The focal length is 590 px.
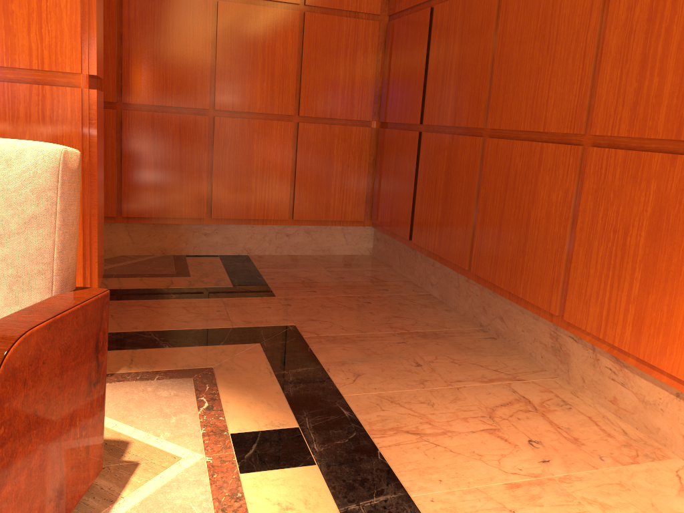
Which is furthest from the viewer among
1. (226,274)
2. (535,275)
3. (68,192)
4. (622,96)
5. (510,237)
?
(226,274)

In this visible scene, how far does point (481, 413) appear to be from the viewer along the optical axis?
230cm

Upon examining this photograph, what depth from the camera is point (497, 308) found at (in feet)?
10.4

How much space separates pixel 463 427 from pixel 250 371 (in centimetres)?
91

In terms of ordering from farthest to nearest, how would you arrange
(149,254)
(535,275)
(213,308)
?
1. (149,254)
2. (213,308)
3. (535,275)

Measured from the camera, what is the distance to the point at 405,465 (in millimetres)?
1906

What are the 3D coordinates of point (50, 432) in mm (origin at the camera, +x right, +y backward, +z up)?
(-673, -1366, -461)

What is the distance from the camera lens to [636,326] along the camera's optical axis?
7.23 ft

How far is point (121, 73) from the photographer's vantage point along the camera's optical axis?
13.4ft

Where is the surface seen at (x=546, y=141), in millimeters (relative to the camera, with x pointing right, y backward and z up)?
(948, -2742, 424)

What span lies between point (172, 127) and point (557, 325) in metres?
2.92

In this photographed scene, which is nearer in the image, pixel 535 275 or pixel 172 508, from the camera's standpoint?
pixel 172 508

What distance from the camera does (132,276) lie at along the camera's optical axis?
12.5 ft

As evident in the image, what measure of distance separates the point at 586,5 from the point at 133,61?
9.61ft

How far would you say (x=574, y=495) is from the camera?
181cm

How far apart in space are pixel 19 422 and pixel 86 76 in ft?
4.14

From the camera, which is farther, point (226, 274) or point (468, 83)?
point (226, 274)

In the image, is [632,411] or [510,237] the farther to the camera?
[510,237]

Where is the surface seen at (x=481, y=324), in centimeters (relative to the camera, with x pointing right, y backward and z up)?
(78, -332, -52)

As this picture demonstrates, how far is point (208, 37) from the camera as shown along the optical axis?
4.17 metres

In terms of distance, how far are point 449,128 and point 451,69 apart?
1.16ft

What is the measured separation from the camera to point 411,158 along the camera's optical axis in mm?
4096

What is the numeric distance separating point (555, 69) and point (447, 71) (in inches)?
40.9
